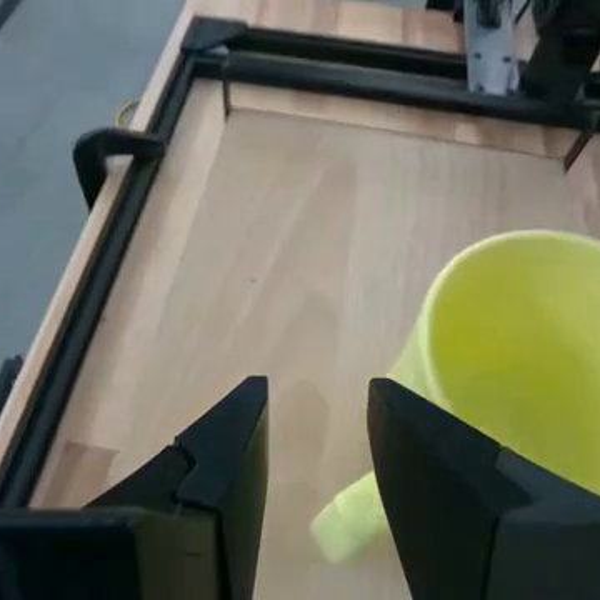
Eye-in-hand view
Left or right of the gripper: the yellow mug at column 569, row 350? right
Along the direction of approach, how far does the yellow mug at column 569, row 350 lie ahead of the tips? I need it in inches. 2.0
